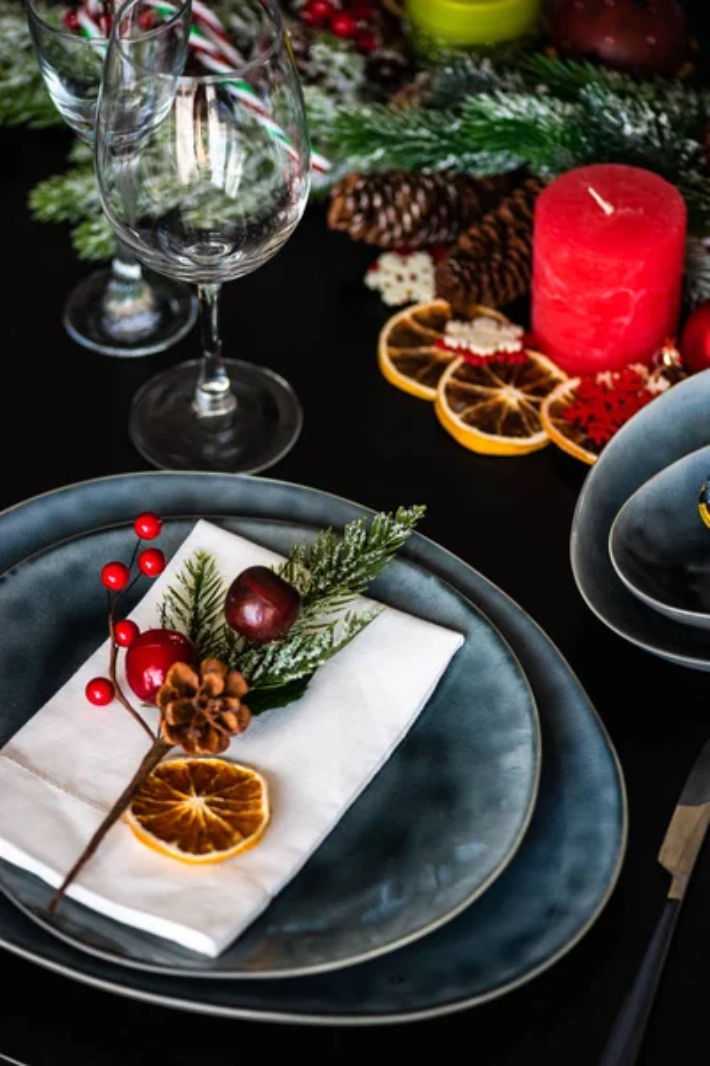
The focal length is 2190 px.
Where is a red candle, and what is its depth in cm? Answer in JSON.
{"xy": [606, 267], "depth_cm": 102.8}
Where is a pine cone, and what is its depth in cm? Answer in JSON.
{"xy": [410, 206], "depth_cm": 114.1}
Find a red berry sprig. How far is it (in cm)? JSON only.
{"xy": [126, 626], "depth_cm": 88.0}
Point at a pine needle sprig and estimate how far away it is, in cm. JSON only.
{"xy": [318, 613], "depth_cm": 90.8}
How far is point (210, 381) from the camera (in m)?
1.06
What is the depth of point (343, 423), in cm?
106.7
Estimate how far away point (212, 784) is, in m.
0.84
